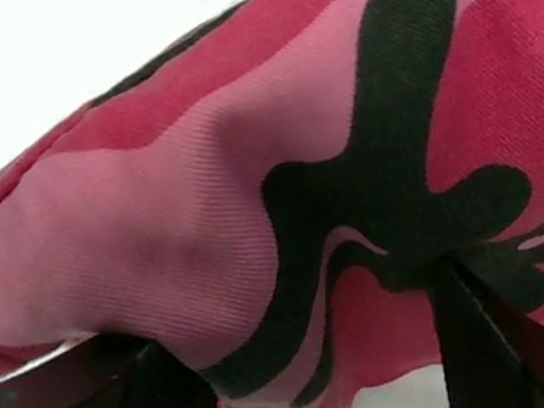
pixel (303,326) camera range:
0.11 m
lens-to-trousers at (506,34) distance:
0.11 m
camera depth of pixel (380,7):
0.11 m
distance camera to pixel (261,391):
0.12 m
point-to-point distance pixel (216,365)–the trousers at (506,34):
0.07 m
range pixel (383,189) to pixel (303,326):
0.03 m
lens-to-pixel (263,310) distance:
0.11 m
